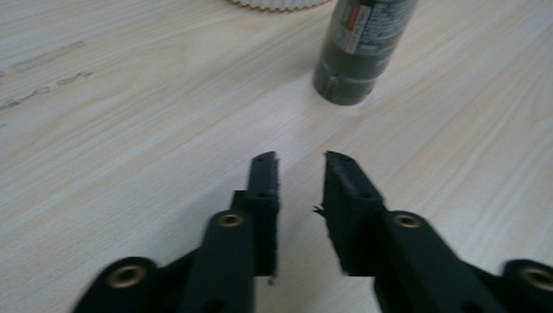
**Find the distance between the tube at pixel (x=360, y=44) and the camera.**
13.6 cm

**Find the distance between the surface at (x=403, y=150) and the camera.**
16.3 cm

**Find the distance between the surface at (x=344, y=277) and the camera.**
12.7 cm

